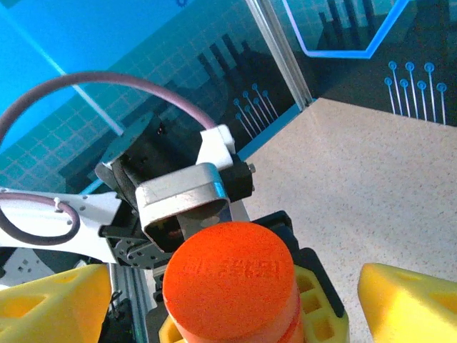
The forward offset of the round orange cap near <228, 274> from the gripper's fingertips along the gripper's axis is 0.8 cm.
